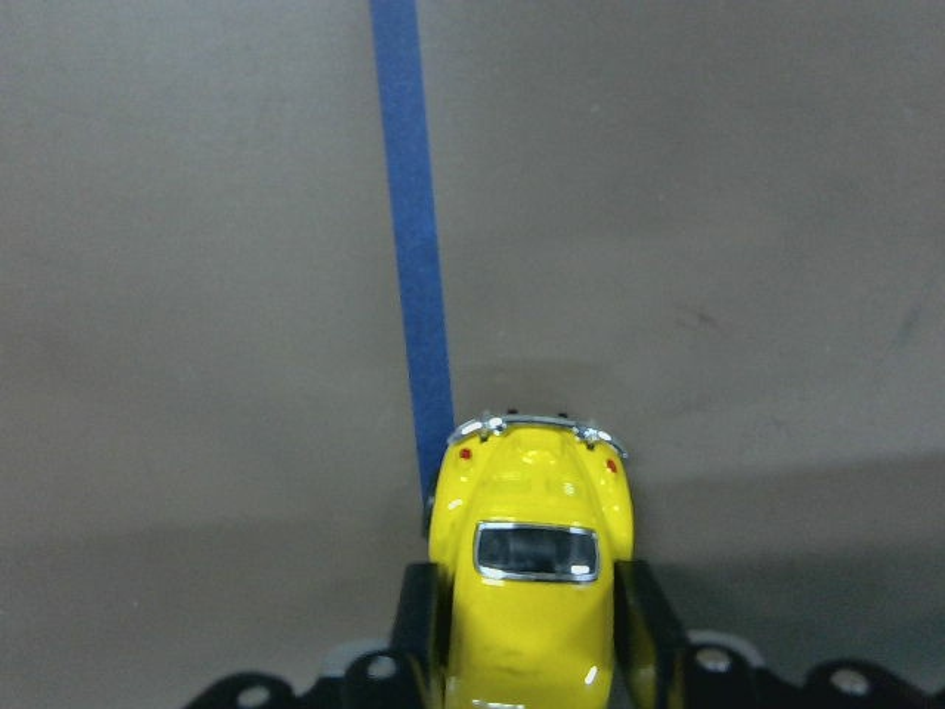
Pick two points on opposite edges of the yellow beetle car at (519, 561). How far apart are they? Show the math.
Actual size ≈ 3.9 cm
Edge pixels: (434, 561), (614, 561)
Size in the image = 614 − 434 = 180 px
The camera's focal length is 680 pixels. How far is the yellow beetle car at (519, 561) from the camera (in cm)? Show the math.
Distance = focal length × actual size / size in the image = 680 × 3.9 / 180 = 14.7 cm
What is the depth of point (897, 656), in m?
0.178
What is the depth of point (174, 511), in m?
0.176
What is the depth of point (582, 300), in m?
0.163
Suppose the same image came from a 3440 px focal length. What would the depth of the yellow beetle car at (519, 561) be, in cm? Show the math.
Distance = focal length × actual size / size in the image = 3440 × 3.9 / 180 = 74.5 cm
